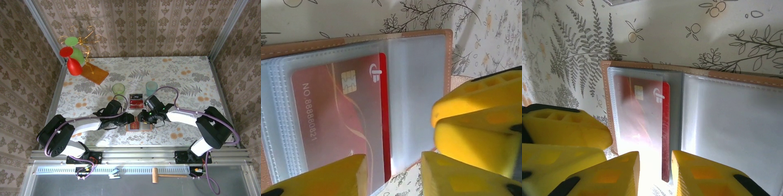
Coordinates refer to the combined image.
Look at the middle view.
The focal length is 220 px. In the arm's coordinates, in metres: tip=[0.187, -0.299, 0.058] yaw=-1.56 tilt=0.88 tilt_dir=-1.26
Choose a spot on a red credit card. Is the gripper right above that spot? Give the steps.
Red credit card: at (341, 117)
Where the gripper would land: (350, 142)
Error right in the picture ≈ -0.005 m
Error up in the picture ≈ 0.015 m
Picture right, in the arm's axes = (cos(yaw), sin(yaw)) = (cos(-1.56), sin(-1.56)) = (0.011, -1.000)
Picture up, in the arm's axes = (-sin(yaw), cos(yaw)) = (1.000, 0.011)
Move = error right * picture right + error up * picture up = -0.005 * (0.011, -1.000) + 0.015 * (1.000, 0.011) = (0.015, 0.005) m
Goal = tip + move = (0.187, -0.299) + (0.015, 0.005) = (0.202, -0.294) m
Length of the move = sqrt(0.015^2 + 0.005^2) = 0.016 m
Lined up (within 0.02 m)? 0.016 < 0.02, so yes
